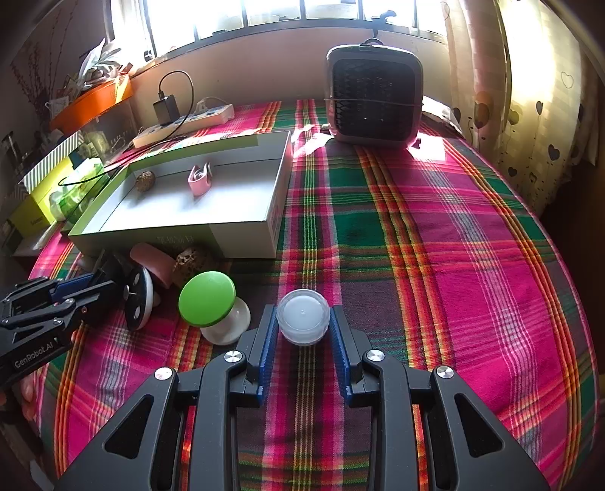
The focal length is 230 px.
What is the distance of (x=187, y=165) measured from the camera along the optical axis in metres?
0.26

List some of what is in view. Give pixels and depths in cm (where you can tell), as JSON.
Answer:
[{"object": "small fan heater", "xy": [374, 94], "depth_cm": 20.6}, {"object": "sill ledge", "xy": [252, 31]}, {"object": "bright plaid cloth", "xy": [434, 234], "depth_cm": 16.5}, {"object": "sunlit window", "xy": [302, 11]}]

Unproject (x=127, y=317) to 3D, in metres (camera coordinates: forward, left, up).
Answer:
(0.128, 0.124, -0.046)

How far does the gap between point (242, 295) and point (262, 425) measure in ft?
0.27

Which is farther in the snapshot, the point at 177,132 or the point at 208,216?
the point at 177,132

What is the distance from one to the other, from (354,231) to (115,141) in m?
0.69

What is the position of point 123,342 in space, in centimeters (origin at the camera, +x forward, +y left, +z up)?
(12.5, 13.0, -6.5)

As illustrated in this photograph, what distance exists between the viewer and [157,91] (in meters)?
0.45

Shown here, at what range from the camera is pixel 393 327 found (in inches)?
4.84

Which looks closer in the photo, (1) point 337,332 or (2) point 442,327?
(1) point 337,332

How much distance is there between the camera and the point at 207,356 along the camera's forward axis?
12.0 cm

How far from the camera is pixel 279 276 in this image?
0.503 feet

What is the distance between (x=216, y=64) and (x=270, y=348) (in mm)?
649

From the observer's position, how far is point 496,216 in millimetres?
173

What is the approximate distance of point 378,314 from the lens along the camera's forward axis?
130mm

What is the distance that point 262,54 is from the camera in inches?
15.99

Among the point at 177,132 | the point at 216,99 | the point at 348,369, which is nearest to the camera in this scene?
the point at 348,369

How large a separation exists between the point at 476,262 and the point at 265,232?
0.16 metres
